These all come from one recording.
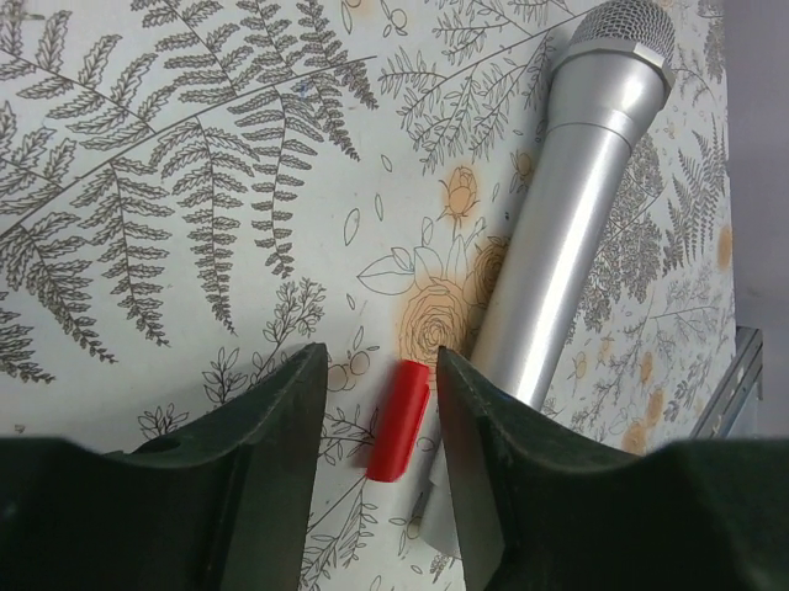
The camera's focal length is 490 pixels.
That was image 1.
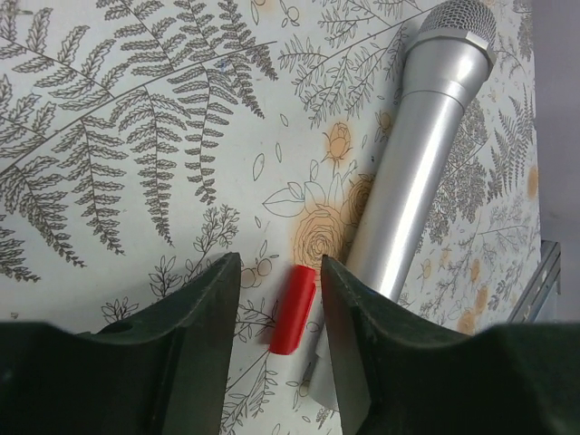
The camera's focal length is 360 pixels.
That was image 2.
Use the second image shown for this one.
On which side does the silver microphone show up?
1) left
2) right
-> 2
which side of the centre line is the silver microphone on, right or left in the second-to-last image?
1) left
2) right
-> 2
